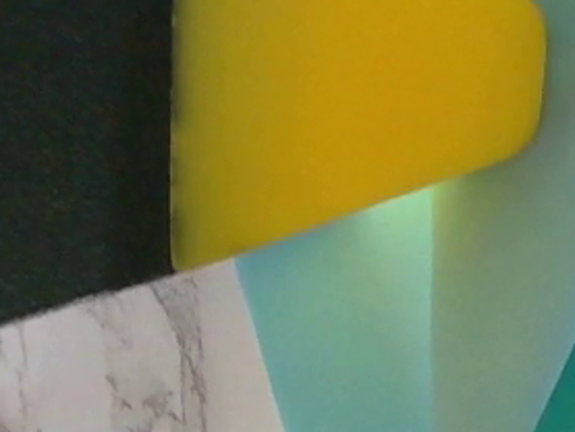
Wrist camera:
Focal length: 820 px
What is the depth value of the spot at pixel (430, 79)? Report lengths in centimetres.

7.2 cm

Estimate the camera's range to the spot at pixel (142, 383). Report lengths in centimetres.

16.9 cm

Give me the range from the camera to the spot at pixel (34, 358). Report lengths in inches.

8.5 in

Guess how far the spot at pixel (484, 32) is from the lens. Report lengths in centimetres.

7.5 cm

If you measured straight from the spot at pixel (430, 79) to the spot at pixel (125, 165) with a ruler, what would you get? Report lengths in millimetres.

27 mm

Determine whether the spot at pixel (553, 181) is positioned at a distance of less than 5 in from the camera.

yes

